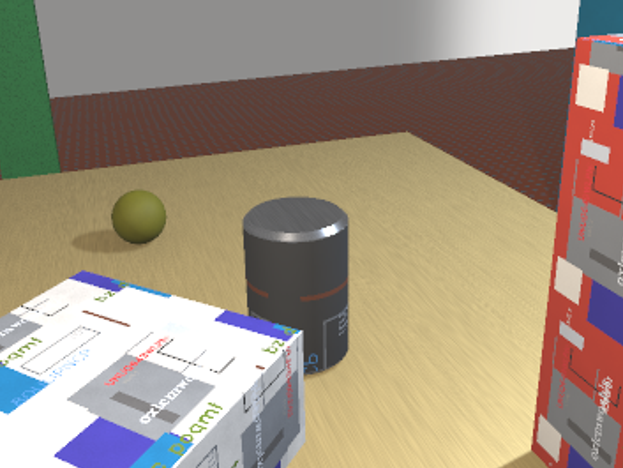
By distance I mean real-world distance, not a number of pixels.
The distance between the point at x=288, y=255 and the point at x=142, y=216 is 266 mm.
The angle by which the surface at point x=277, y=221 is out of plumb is 90 deg.
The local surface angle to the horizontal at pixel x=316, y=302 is 90 deg.
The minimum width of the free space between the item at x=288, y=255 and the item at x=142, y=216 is 194 mm.
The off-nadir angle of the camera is 66 deg.
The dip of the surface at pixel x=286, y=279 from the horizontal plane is 90 deg.
